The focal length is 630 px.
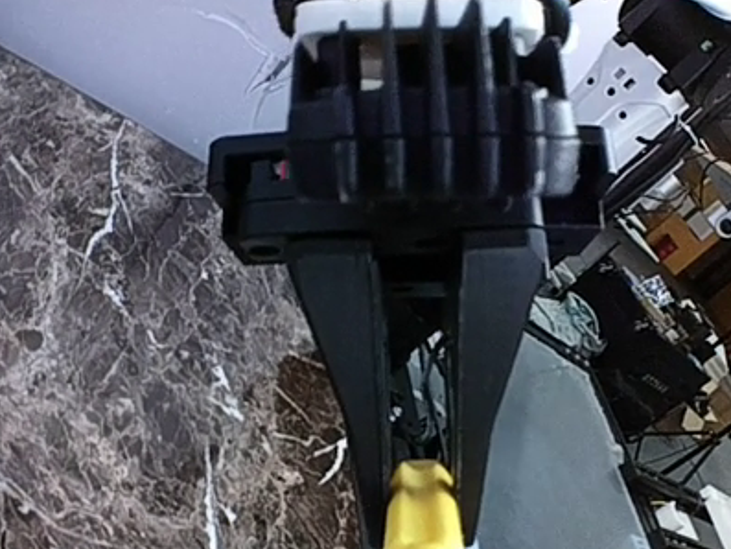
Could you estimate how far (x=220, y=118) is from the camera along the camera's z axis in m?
0.650

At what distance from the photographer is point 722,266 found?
4283mm

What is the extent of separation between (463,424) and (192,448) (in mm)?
260

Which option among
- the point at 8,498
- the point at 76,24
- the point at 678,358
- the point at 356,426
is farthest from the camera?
the point at 678,358

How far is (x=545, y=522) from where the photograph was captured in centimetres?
57.4

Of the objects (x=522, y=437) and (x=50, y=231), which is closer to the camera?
(x=50, y=231)

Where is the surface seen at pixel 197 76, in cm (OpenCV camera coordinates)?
(-17.2, -20.5, 61.5)

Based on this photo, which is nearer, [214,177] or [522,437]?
[214,177]

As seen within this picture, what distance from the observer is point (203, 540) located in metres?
0.317

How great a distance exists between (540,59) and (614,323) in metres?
3.740

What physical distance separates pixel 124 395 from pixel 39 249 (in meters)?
0.114

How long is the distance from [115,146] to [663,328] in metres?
3.574

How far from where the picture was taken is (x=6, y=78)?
46.1 cm

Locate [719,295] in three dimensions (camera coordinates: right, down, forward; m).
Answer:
(2.777, 0.134, 4.440)

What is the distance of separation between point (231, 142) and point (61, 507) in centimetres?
22.3

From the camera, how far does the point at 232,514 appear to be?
344mm

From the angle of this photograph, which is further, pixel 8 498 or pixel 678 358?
pixel 678 358

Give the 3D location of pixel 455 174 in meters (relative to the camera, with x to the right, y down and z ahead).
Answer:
(0.010, -0.012, 0.072)

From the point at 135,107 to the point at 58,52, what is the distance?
0.103 meters

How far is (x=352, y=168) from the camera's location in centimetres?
7.1

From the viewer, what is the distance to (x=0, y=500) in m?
0.251

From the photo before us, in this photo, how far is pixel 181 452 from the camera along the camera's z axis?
351 millimetres

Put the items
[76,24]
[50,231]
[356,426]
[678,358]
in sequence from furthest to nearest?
[678,358], [76,24], [50,231], [356,426]
